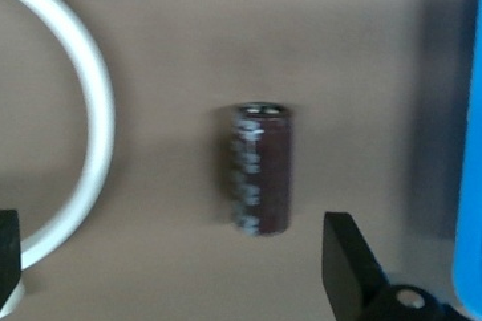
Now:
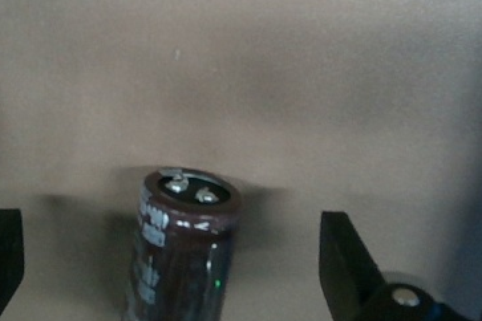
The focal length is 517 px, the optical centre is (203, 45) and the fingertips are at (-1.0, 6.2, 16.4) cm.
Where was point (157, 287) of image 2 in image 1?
[260, 162]
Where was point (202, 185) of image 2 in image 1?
[266, 107]
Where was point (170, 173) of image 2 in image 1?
[246, 105]
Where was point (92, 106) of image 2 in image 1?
[194, 76]
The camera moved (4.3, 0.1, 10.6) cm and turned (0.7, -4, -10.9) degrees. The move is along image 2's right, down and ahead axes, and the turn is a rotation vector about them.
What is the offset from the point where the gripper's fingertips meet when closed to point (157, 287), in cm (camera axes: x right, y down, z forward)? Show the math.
Same point in image 1: (260, 162)
Lens distortion: small
Without the rotation = (260, 162) rotated by (-0.7, 4, 10.9) degrees = (273, 182)
Disparity in x = 273 − 157 = 116 px
Pixels from centre = 273 − 203 = 70 px
Depth = (focal length × move right − pixels from centre × move ahead) / disparity = (517 × 4.3 − 70 × 10.6) / 116 = (2223.1 − 742) / 116 = 1481.1 / 116 = 12.8 cm
Right of the camera = (x − centre x) × depth / focal length = (157 − 203) × 12.8 / 517 = -1.1 cm
Down from the camera = (y − centre y) × depth / focal length = (287 − 45) × 12.8 / 517 = 6.0 cm
From the fingertips = (right, down, depth) − fingertips = (-1.1, 6.0, 12.8) − (-1.0, 6.2, 16.4) = (-0.1, -0.2, -3.6) cm
Would closing now pinch that exact spot? maybe
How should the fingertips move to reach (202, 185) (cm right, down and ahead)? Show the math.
Same point in image 1: (266, 107)
Lens distortion: small
Without the rotation = (266, 107) rotated by (-0.7, 4, 10.9) degrees = (289, 128)
Disparity in x = 289 − 202 = 87 px
Pixels from centre = 289 − 203 = 86 px
Depth = (focal length × move right − pixels from centre × move ahead) / disparity = (517 × 4.3 − 86 × 10.6) / 87 = (2223.1 − 911.6) / 87 = 1311.5 / 87 = 15.1 cm
Right of the camera = (x − centre x) × depth / focal length = (202 − 203) × 15.1 / 517 = 0.0 cm
Down from the camera = (y − centre y) × depth / focal length = (185 − 45) × 15.1 / 517 = 4.1 cm
From the fingertips = (right, down, depth) − fingertips = (0.0, 4.1, 15.1) − (-1.0, 6.2, 16.4) = (1.0, -2.1, -1.3) cm
Would closing now pinch that exact spot? no
